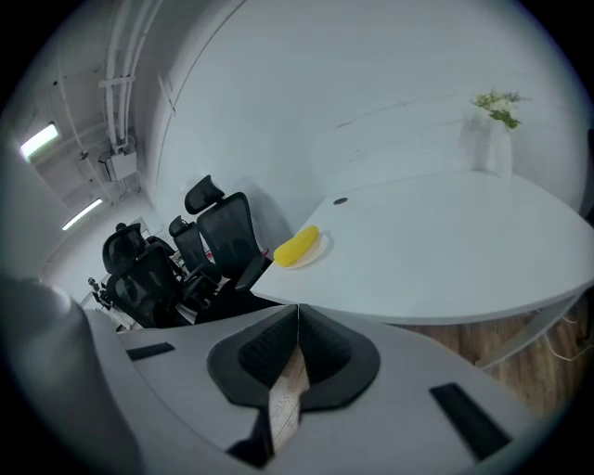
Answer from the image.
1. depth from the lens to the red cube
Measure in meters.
not visible
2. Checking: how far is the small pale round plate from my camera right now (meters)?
0.362
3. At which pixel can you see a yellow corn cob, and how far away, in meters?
<297, 248>, 0.356 metres
